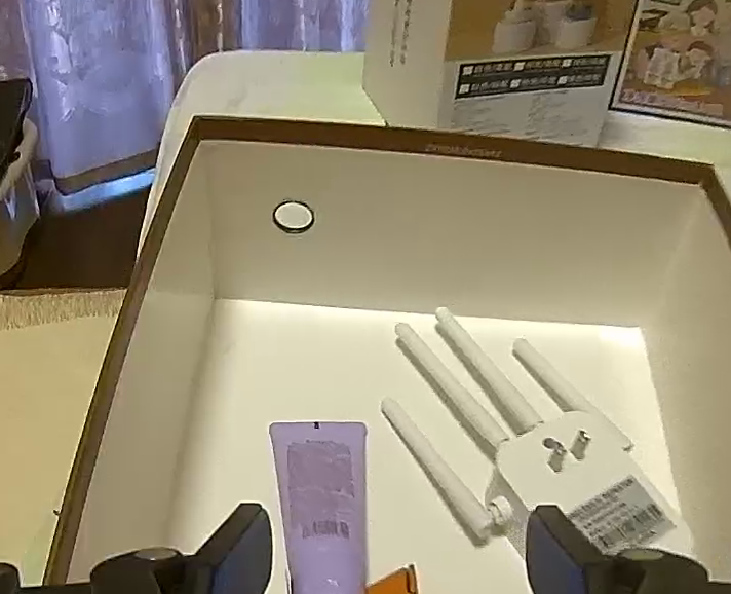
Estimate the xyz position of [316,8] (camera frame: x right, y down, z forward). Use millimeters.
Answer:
(-98, -558, 1411)

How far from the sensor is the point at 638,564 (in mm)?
97

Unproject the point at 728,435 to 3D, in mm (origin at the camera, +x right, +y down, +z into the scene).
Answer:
(156, 58, 299)

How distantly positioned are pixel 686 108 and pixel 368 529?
0.440 m

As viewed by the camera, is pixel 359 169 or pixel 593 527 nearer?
pixel 593 527

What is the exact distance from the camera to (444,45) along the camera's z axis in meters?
0.427

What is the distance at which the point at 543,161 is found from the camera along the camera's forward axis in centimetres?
34.1

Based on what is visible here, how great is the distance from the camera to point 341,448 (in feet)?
1.119

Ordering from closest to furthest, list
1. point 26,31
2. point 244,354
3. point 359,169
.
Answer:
point 359,169
point 244,354
point 26,31

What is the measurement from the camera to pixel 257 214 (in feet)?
1.212

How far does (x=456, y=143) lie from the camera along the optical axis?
1.105 ft

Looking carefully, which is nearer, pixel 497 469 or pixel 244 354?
pixel 497 469

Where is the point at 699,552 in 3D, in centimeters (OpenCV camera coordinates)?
(15.1, 11.5, 31.0)

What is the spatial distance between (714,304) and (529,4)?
0.208m

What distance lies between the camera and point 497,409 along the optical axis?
1.237ft

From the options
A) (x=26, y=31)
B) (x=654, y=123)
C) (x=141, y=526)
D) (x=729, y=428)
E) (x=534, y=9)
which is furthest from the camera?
(x=26, y=31)

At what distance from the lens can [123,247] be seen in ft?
5.167

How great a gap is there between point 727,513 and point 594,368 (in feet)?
0.405

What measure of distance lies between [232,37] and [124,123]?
14.44 inches

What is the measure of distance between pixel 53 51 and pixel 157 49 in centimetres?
22.2

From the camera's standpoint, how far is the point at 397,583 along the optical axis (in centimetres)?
29.5

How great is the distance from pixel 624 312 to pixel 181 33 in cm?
127.3

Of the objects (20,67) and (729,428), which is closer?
(729,428)
